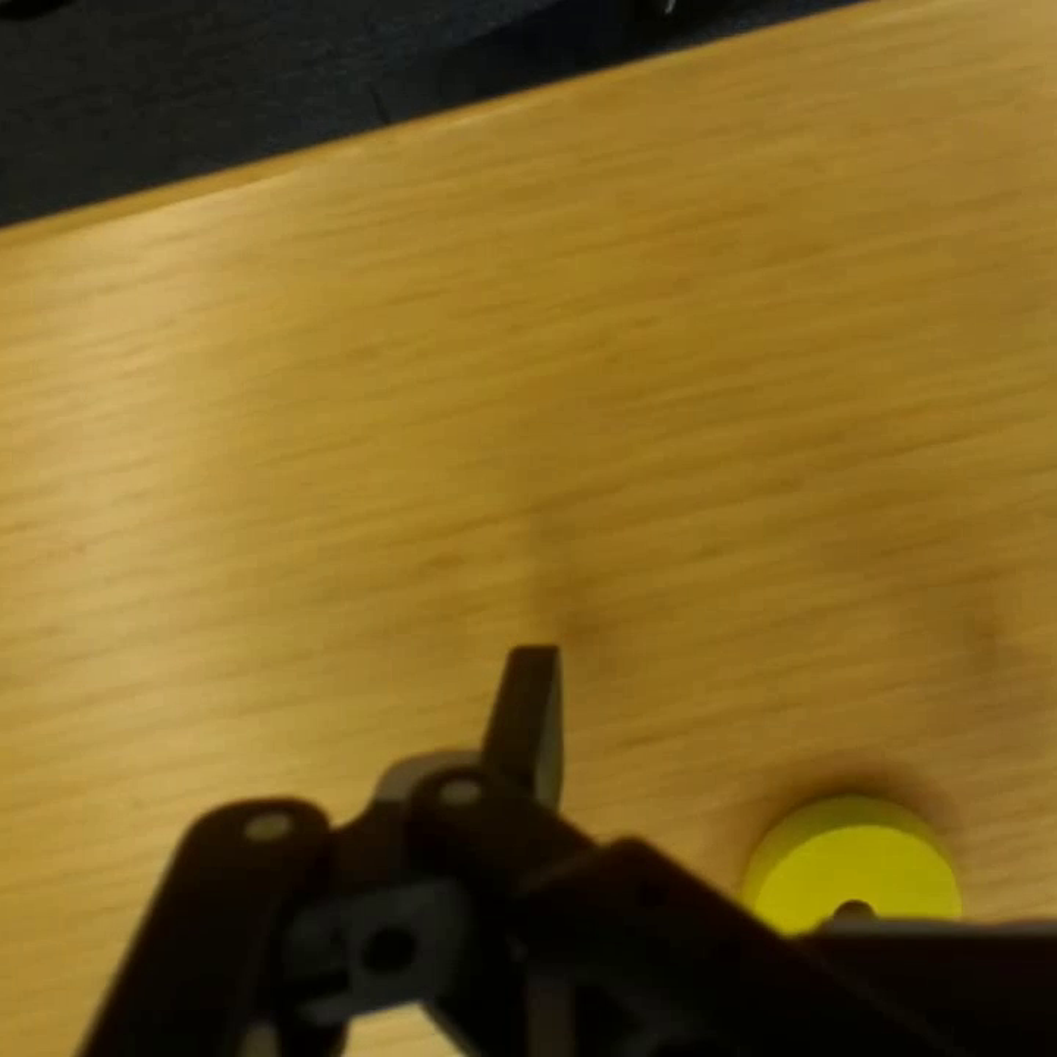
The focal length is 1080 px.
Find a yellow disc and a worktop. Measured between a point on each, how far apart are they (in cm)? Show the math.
Yellow disc: pixel (853, 859), depth ≈ 17.6 cm
Worktop: pixel (736, 369), depth ≈ 16.5 cm
Difference across the image ≈ 8.1 cm
Depth difference = 17.6 − 16.5 = 1.1 cm
Total distance = √(difference across the image² + depth difference²) = √(8.1² + 1.1²) = 8.2 cm
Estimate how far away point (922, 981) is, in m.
0.089
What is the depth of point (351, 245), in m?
0.158
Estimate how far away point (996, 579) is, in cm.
17.7
